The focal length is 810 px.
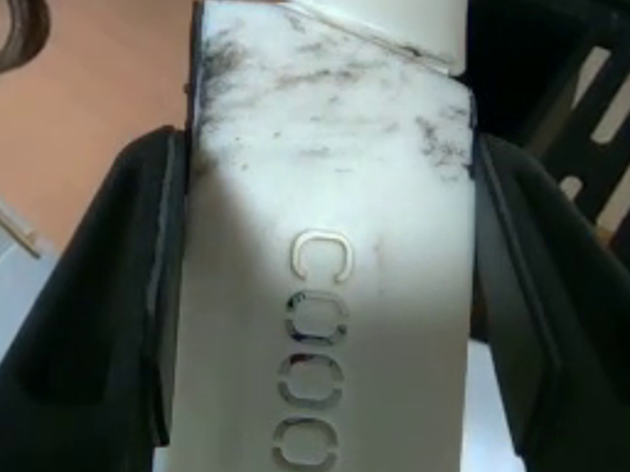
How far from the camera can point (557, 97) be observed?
0.27 metres

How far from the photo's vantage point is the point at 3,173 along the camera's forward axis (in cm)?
55.6

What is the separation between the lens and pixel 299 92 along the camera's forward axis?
0.439 ft

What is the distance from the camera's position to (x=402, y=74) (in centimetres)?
13.7

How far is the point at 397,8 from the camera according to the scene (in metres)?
0.14

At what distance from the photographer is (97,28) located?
2.008ft

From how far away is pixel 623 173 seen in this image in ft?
0.84
